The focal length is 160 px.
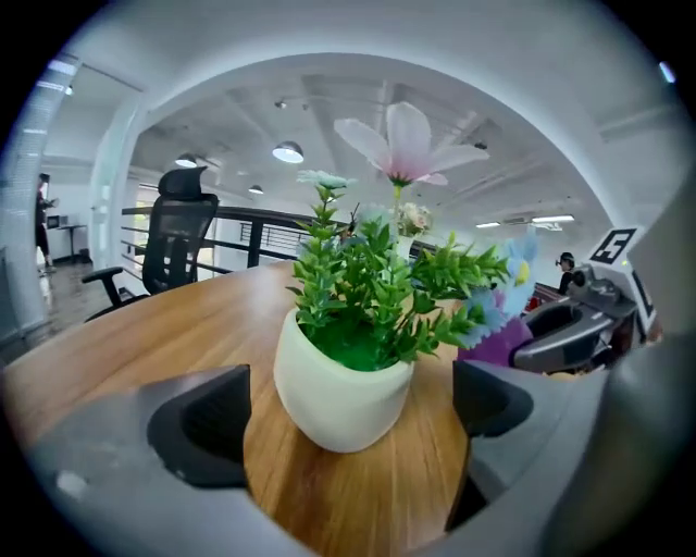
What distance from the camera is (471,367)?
3.58 inches

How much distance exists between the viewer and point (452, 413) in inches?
5.48

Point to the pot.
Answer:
(346, 419)

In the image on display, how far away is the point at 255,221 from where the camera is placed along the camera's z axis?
83.8 cm

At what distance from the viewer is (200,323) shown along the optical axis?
0.185 m

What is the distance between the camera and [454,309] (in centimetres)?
55.3

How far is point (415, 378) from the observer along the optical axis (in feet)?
0.637

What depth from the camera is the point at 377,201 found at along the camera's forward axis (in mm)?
5393

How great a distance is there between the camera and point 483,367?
0.084m
